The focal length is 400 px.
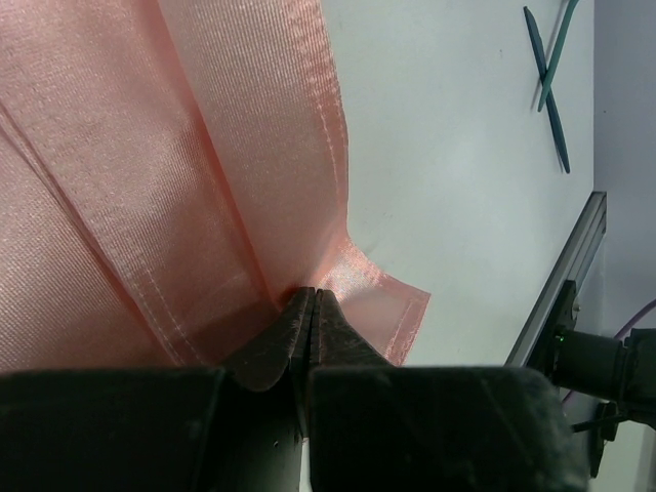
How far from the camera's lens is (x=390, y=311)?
0.179 metres

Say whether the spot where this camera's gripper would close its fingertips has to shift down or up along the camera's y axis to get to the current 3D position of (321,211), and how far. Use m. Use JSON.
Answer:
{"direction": "up", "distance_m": 0.031}

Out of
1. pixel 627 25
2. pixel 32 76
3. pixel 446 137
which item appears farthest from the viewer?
pixel 627 25

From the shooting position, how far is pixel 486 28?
24.9 centimetres

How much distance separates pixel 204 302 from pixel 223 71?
0.222 ft

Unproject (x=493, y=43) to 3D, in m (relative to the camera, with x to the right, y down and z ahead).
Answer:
(0.106, -0.136, 0.259)

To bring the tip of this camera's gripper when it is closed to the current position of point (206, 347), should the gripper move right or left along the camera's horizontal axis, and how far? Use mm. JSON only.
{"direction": "left", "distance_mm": 32}

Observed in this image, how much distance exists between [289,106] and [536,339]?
372mm

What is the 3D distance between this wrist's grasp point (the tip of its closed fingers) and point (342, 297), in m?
0.020

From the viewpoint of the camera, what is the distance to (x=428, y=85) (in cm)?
20.6

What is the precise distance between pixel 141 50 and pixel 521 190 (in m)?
0.308

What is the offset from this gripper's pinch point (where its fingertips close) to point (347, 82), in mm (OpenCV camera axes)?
(13, -84, 10)

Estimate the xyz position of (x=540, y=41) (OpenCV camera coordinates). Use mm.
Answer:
(169, -169, 319)

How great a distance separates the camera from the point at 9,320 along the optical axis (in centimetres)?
8.2

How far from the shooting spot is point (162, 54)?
0.102 m

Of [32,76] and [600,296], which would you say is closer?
[32,76]

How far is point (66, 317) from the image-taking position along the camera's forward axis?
0.090m

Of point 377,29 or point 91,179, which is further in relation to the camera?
point 377,29

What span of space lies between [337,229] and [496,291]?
0.201 metres

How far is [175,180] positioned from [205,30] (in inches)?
1.67

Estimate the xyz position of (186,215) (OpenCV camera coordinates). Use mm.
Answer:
(-40, -10, 111)

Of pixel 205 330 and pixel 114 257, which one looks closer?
pixel 114 257

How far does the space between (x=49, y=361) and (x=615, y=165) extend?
0.670m

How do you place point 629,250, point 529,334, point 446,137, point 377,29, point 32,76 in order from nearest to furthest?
point 32,76 < point 377,29 < point 446,137 < point 529,334 < point 629,250

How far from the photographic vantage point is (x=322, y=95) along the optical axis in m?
0.142

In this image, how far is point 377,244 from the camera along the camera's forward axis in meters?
0.187

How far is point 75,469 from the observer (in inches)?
1.14
